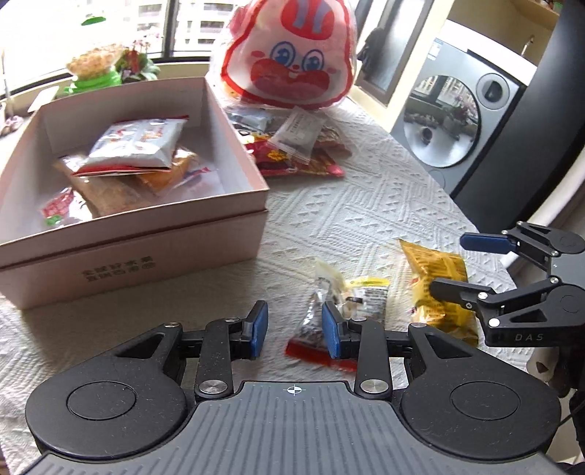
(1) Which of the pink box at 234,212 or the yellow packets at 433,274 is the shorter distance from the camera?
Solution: pink box
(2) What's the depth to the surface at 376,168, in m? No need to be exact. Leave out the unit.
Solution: 0.34
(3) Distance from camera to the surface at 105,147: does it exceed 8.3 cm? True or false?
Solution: true
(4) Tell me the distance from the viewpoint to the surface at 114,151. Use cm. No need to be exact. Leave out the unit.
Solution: 18
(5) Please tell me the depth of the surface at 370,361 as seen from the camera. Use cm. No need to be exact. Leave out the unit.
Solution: 7
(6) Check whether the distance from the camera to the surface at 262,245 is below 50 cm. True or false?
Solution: true
